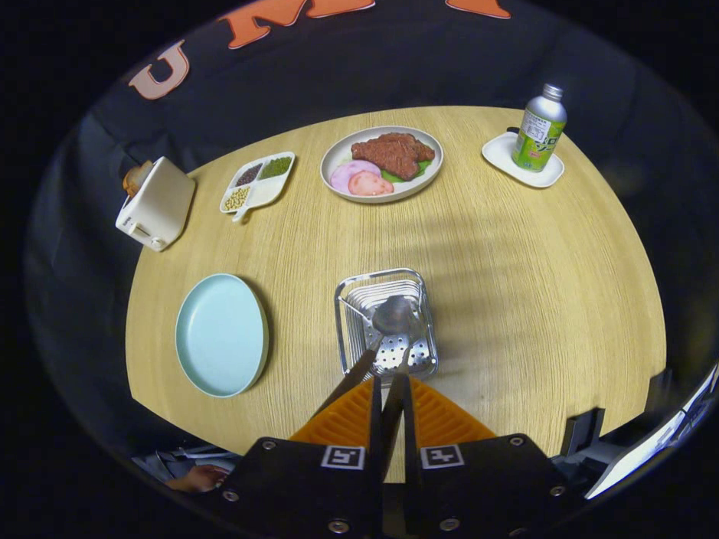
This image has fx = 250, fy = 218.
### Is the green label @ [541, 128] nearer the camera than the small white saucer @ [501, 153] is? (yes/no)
Yes.

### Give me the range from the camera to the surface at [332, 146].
Seen from the camera, the surface at [332, 146] lies at a depth of 42.2 cm.

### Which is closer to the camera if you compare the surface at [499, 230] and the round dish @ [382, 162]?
Between the round dish @ [382, 162] and the surface at [499, 230], the nearer to the camera turns out to be the surface at [499, 230].

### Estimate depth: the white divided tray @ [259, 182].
Seen from the camera, the white divided tray @ [259, 182] lies at a depth of 46.8 cm.

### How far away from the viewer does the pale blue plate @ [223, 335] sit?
The distance between the lens and the pale blue plate @ [223, 335] is 33.8 cm.

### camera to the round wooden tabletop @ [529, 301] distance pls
The round wooden tabletop @ [529, 301] has a depth from the camera of 25.2 cm.

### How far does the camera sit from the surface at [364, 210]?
The distance between the lens and the surface at [364, 210] is 37.2 cm.

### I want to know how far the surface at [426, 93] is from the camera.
The surface at [426, 93] sits 47.9 cm from the camera.

